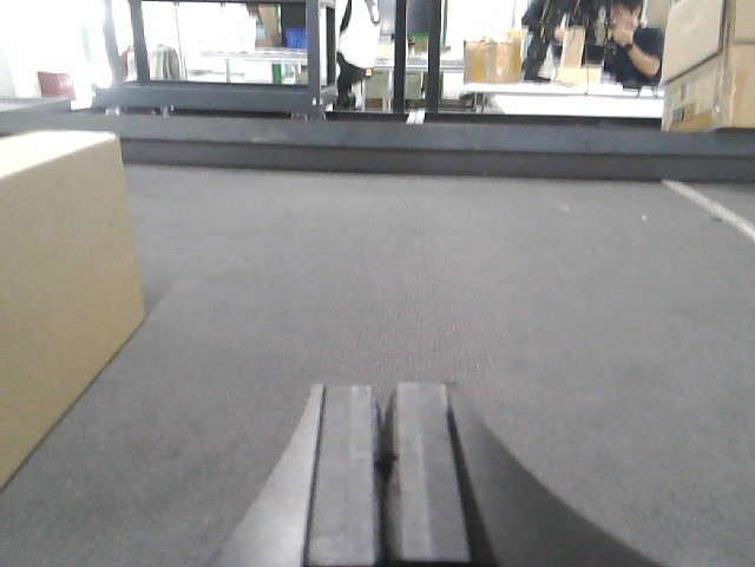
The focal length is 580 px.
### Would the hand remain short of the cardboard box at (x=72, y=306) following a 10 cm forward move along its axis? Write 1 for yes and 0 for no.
1

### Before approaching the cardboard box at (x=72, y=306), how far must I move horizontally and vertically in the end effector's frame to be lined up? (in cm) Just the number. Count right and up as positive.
(-19.6, -9.3)

